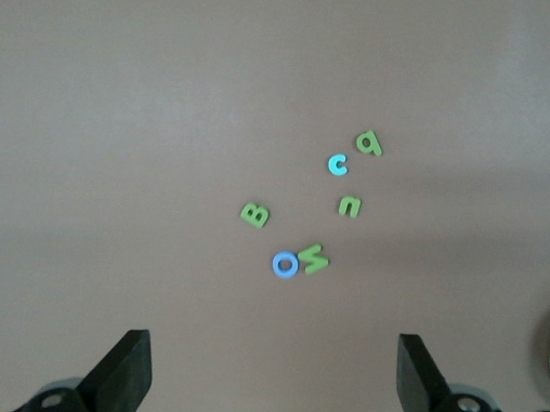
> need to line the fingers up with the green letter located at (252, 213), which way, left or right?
left
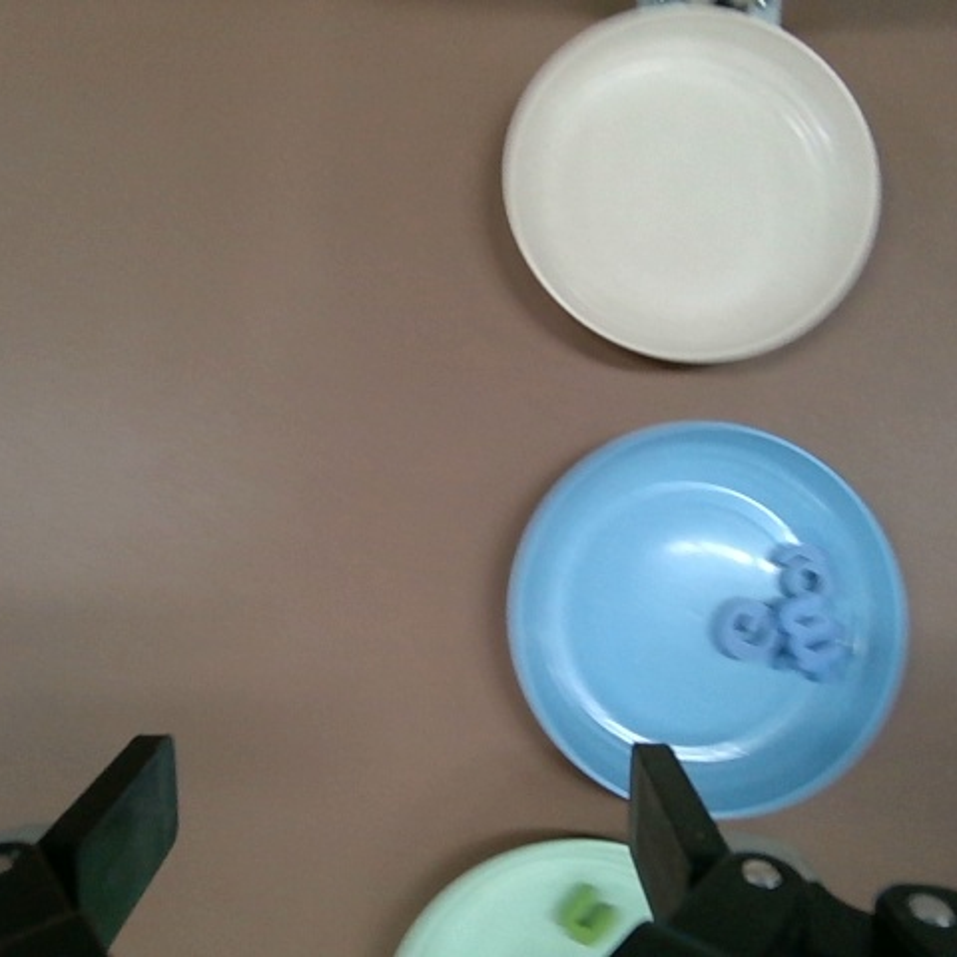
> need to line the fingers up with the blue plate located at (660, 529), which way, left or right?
right
